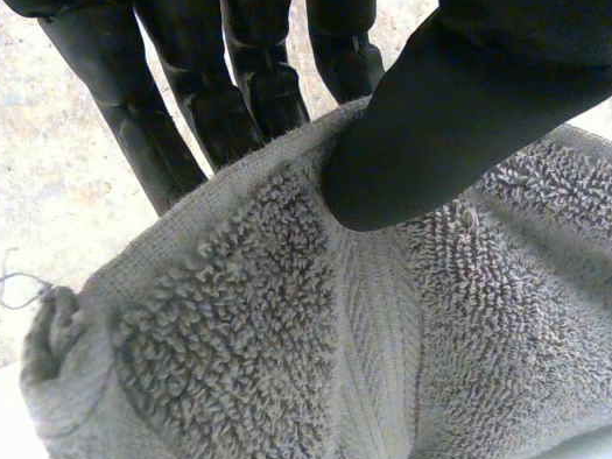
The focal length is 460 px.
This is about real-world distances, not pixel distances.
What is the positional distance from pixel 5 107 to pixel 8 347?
11.14 inches

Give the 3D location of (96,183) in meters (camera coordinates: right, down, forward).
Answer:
(-0.254, -0.056, 0.564)

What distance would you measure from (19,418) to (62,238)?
21.0 centimetres

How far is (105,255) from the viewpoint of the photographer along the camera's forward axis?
58.0cm

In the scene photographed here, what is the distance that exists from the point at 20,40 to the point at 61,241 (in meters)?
0.228

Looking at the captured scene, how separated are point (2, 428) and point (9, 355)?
0.150m

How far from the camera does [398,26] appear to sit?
0.669 metres

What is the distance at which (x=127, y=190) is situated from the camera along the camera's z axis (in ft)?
1.896

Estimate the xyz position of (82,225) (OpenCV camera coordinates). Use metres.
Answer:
(-0.273, -0.005, 0.566)

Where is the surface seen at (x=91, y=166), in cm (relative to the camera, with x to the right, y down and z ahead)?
(-25.7, -7.6, 56.0)

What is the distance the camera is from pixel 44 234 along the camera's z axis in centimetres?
55.4

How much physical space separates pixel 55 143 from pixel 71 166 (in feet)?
0.097

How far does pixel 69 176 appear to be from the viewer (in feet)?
1.816

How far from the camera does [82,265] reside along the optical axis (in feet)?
1.879

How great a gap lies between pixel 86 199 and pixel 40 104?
0.117 metres

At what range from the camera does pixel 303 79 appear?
0.635 meters

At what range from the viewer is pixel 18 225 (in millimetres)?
543

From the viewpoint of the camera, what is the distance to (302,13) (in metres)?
0.620
